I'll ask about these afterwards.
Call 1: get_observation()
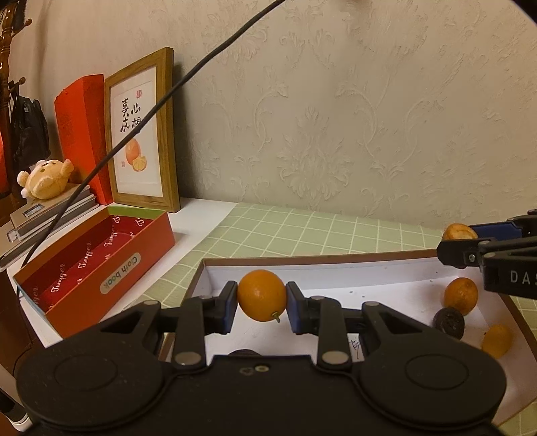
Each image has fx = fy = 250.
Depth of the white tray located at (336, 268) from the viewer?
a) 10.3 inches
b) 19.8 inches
a

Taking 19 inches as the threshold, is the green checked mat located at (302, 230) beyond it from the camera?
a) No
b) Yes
a

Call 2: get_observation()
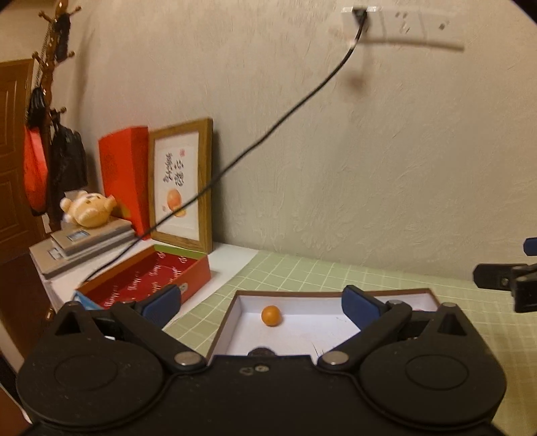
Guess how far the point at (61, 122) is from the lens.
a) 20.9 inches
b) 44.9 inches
b

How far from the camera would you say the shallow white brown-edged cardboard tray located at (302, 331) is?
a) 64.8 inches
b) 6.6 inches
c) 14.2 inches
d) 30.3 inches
c

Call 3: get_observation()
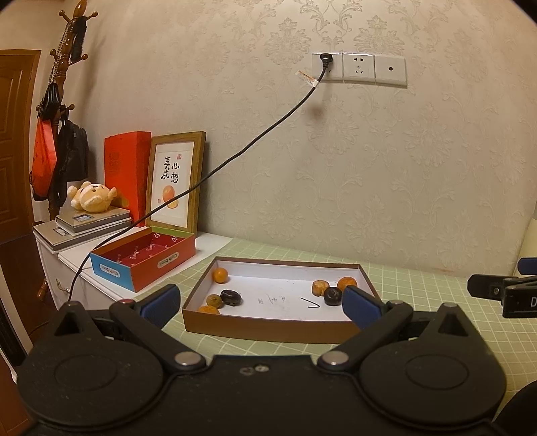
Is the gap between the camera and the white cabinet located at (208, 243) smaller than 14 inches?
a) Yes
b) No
b

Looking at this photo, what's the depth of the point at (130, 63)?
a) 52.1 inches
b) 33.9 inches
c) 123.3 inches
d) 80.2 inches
b

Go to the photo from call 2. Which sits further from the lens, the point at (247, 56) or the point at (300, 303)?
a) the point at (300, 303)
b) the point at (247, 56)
b

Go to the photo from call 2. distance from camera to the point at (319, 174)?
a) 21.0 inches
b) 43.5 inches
a

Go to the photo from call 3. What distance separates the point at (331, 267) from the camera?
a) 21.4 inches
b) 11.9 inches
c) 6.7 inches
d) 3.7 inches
a

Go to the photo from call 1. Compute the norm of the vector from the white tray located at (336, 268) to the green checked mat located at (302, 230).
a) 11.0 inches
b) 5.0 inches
b

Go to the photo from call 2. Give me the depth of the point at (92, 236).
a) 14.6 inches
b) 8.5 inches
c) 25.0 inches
c

